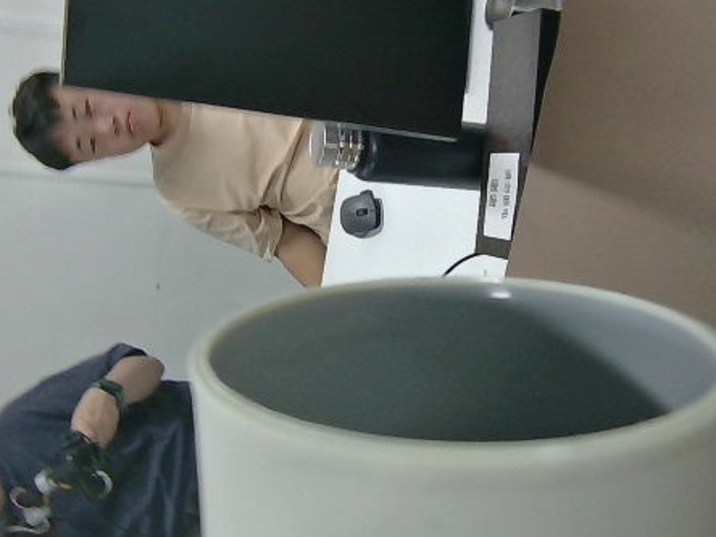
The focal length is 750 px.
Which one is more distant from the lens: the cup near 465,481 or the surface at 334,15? The surface at 334,15, I'd say.
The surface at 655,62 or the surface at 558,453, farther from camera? Probably the surface at 655,62.
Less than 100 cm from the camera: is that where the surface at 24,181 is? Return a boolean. false
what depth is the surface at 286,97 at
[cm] The camera is 55 cm from the surface at 286,97.
